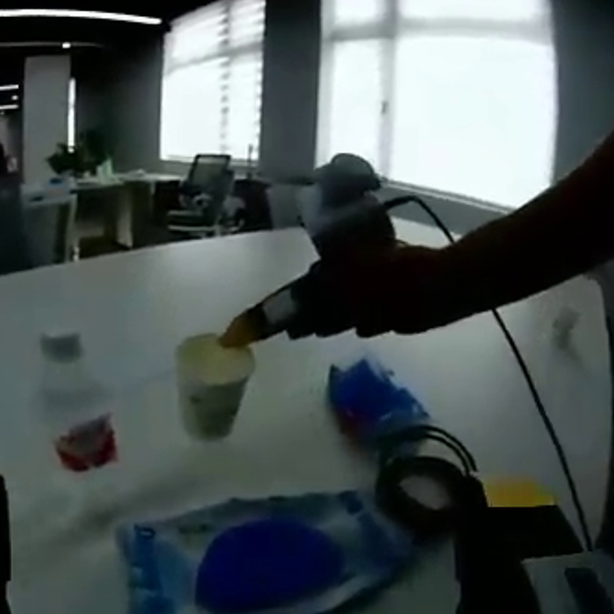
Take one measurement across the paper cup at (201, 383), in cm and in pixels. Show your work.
Actual size ~ 5.9 cm
Opposite edges: (176, 374), (239, 399)
Size in pixels = sqrt((239 - 176)**2 + (399 - 374)**2) = 68 px
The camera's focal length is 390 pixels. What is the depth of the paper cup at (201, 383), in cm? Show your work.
Depth = focal length * actual size / size in pixels = 390 * 5.9 / 68 = 33.8 cm
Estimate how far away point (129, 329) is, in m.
0.608
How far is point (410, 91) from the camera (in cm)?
201.5
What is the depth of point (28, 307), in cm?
67.8
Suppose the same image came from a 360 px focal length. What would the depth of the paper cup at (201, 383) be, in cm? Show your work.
Depth = focal length * actual size / size in pixels = 360 * 5.9 / 68 = 31.2 cm
